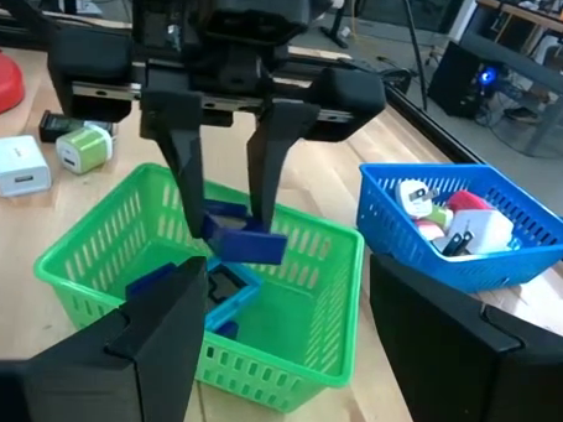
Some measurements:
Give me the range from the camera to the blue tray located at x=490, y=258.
roughly 28.1cm
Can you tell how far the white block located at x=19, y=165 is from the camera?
roughly 28.4cm
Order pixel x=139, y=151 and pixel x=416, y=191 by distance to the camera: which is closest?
pixel x=416, y=191
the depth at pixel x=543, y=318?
roughly 32.8cm
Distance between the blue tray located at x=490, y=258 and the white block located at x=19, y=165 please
roughly 34.1cm
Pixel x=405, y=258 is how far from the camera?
roughly 29.9cm
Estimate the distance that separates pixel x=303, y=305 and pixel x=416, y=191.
roughly 13.0cm
